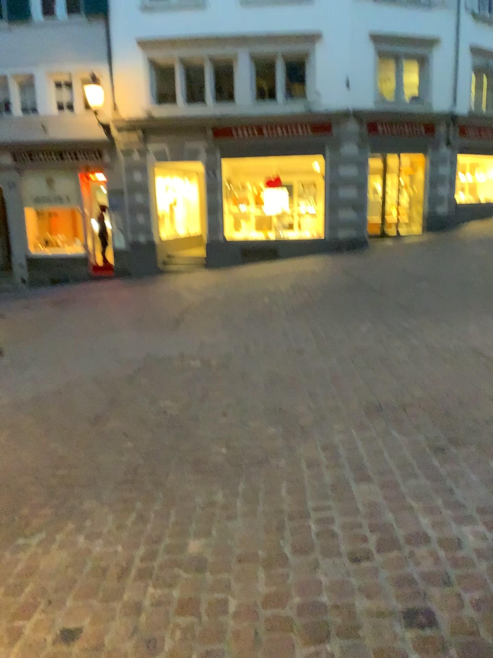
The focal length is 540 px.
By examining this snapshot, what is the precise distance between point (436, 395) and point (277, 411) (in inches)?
40.3

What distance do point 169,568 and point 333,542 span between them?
0.65 m

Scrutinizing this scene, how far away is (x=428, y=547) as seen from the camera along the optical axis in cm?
197

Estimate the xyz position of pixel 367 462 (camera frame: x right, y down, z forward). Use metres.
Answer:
(0.61, 0.70, 2.70)

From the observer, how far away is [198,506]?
2553mm

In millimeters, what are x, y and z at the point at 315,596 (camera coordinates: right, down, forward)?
(237, 925, 1833)

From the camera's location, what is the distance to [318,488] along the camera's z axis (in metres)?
2.53

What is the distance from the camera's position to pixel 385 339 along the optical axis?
4.98m

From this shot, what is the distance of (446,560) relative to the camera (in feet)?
6.19

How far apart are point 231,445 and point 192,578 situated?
119 cm

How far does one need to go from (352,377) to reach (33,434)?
2340 millimetres

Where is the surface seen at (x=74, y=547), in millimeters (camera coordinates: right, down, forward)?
(-739, 975, 2352)

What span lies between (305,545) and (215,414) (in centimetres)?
170

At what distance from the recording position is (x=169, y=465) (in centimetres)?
304

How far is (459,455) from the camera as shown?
2.64 meters

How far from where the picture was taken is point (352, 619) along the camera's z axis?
1707mm

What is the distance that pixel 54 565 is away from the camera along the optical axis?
2248 mm
